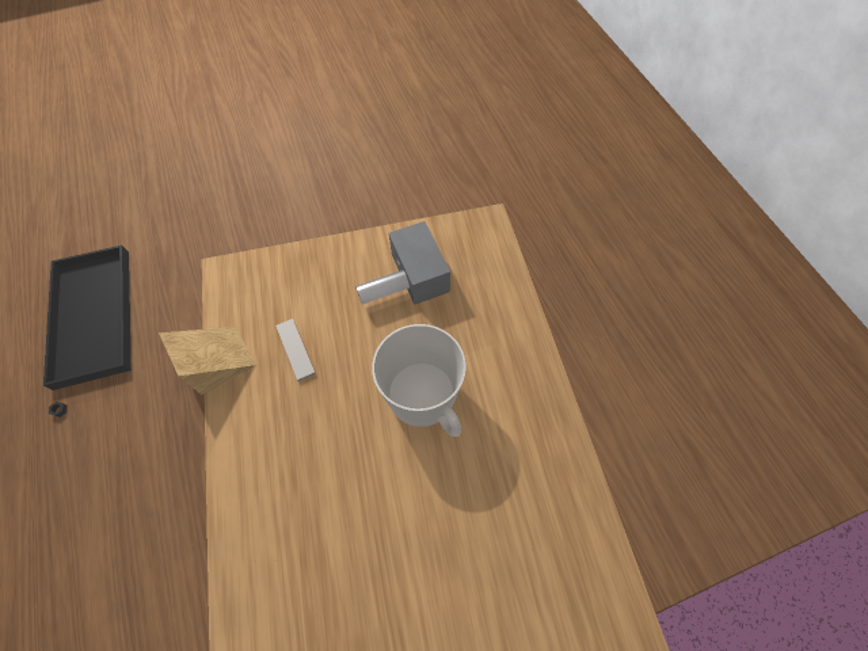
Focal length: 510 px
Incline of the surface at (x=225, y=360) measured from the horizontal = 41 degrees
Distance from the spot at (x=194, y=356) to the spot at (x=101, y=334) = 16.4cm
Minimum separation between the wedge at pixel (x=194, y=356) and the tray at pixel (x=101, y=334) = 6.4cm
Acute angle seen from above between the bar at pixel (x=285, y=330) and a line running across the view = 64 degrees
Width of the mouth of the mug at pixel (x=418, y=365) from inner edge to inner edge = 9.4cm
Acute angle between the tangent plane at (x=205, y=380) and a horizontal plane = 90 degrees
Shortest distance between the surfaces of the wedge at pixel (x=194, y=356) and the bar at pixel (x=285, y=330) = 4.0cm
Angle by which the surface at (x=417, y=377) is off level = 0 degrees
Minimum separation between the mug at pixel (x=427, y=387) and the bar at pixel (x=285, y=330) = 9.3cm
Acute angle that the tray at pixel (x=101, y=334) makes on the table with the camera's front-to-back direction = 15 degrees
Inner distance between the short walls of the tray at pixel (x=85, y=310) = 18.1cm
